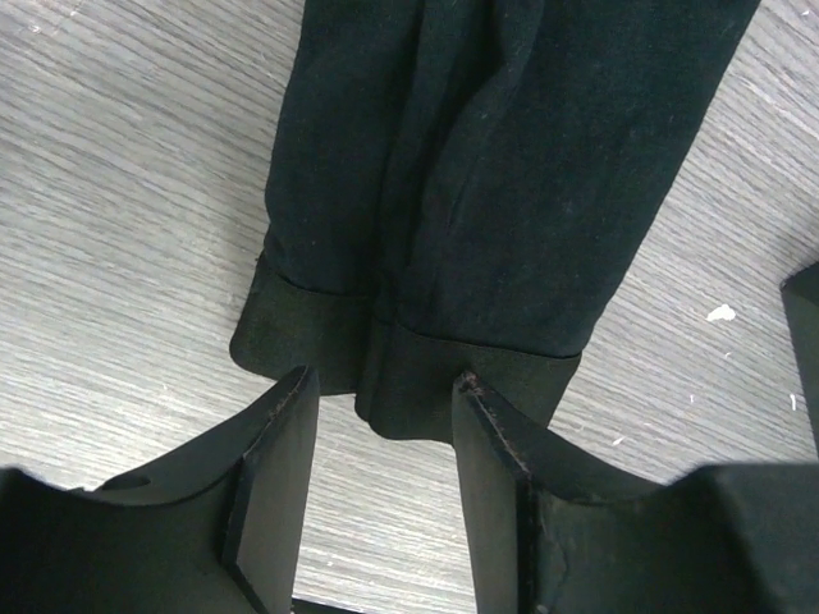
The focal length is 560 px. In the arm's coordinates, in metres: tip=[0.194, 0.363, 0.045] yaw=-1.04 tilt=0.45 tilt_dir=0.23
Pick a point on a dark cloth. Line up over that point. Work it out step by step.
Dark cloth: at (492, 118)
Spot straight below the gripper: (380, 378)
Gap right in the image ≈ 0.024 m
Gap up in the image ≈ 0.067 m
Image right, in the arm's axes = (cos(yaw), sin(yaw)) = (cos(-1.04), sin(-1.04)) = (0.506, -0.862)
Image up, in the arm's axes = (-sin(yaw), cos(yaw)) = (0.862, 0.506)
Move = gap right · image right + gap up · image up = 0.024 · (0.506, -0.862) + 0.067 · (0.862, 0.506) = (0.070, 0.013) m
Goal = tip + move = (0.194, 0.363) + (0.070, 0.013) = (0.264, 0.376) m
Distance to move = √(0.070² + 0.013²) = 0.071 m
Lined up before the move (within 0.02 m)? 0.071 ≥ 0.02, so no
